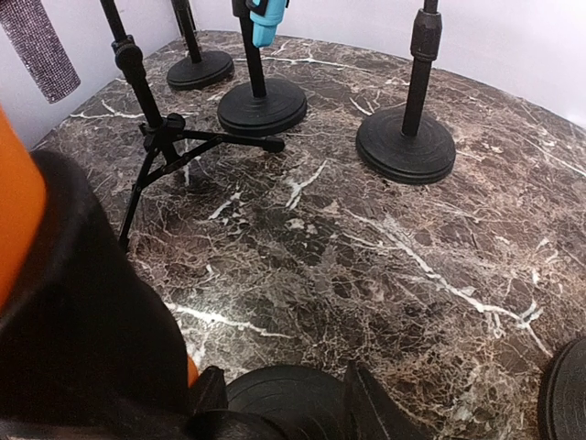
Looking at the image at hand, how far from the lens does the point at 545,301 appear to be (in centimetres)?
19.8

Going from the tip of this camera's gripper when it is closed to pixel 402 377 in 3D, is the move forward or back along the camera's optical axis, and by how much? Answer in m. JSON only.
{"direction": "forward", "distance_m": 0.093}

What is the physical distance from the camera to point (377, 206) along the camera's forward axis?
10.76 inches

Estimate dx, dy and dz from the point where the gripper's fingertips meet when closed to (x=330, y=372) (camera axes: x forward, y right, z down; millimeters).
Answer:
(102, 31, 51)

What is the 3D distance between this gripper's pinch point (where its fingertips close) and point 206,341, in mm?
141

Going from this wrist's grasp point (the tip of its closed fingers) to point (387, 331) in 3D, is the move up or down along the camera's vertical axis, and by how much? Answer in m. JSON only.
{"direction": "down", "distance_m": 0.027}

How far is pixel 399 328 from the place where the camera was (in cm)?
20.8

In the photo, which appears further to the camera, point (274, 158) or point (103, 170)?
point (103, 170)

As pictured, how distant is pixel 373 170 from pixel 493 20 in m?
0.34

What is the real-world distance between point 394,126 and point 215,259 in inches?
8.69

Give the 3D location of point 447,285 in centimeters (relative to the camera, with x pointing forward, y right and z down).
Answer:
(22.2, 12.8, 5.1)

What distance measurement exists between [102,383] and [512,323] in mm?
268

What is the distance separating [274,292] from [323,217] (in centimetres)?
8.0

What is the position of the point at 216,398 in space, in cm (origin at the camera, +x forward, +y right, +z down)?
(8.5, -2.1, 5.4)

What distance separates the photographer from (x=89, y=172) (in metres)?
0.35

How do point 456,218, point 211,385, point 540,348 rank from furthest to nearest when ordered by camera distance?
point 456,218, point 540,348, point 211,385

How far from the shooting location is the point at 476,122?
0.34 m

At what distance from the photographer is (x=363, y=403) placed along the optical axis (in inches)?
2.96

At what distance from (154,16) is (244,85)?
0.42m

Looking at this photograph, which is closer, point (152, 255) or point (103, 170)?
point (152, 255)

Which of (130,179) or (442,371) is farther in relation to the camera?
(130,179)

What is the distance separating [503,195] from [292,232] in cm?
21.9

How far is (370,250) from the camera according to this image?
249 millimetres

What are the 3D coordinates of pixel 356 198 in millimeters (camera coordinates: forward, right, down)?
(282, 66, -20)

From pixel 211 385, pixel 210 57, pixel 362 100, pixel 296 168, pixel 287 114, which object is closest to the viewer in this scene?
pixel 211 385

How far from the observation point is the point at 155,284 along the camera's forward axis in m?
0.25

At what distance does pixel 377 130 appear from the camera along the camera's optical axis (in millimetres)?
305
